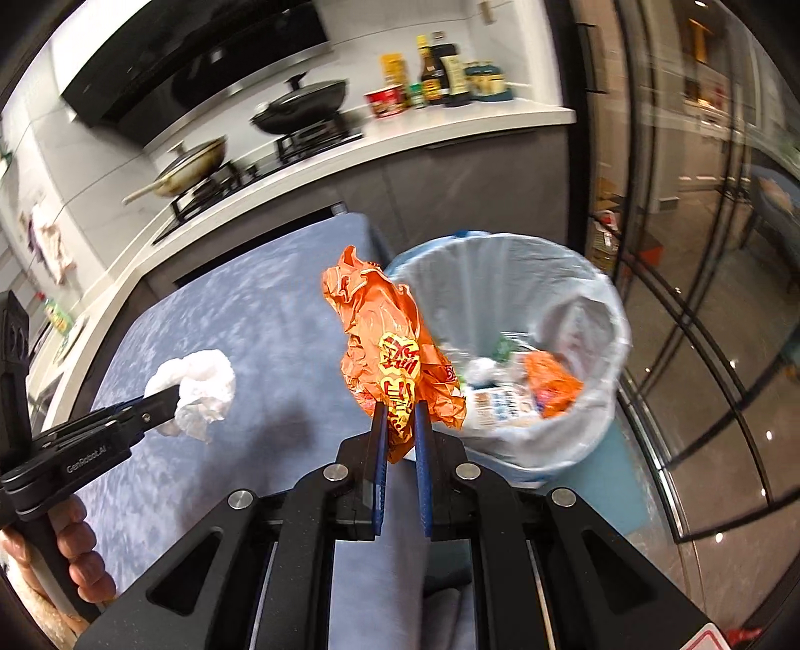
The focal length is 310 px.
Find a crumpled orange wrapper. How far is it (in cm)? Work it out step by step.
Location: (379, 325)
Endpoints: (340, 371), (425, 325)
Apparent span = √((425 - 340)² + (371 - 325)²) = 97 px
Real span ≈ 4.4 cm
Depth = focal length × real span / apparent span = 310 × 4.4 / 97 = 14.1 cm
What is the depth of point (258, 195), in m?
0.635
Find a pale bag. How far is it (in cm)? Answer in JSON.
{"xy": [574, 310], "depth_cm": 31.1}
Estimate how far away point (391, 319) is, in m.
0.132
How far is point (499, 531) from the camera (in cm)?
5.6
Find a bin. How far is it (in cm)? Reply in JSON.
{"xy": [505, 299], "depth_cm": 39.0}
